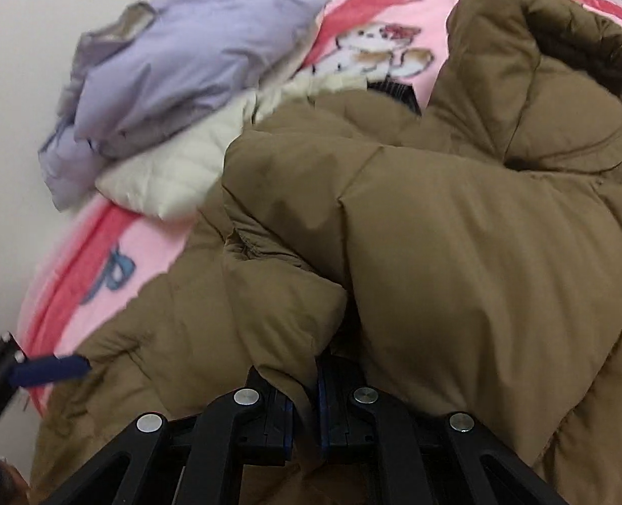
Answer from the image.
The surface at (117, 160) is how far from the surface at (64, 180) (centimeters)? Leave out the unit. 13.7
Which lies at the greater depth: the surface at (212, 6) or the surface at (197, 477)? surface at (212, 6)
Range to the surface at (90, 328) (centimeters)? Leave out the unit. 29.1
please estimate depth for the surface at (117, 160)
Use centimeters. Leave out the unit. 37.1
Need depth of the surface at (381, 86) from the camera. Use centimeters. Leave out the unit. 29.4
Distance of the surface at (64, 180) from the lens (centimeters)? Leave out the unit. 38.9
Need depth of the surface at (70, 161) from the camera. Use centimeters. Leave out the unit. 36.2
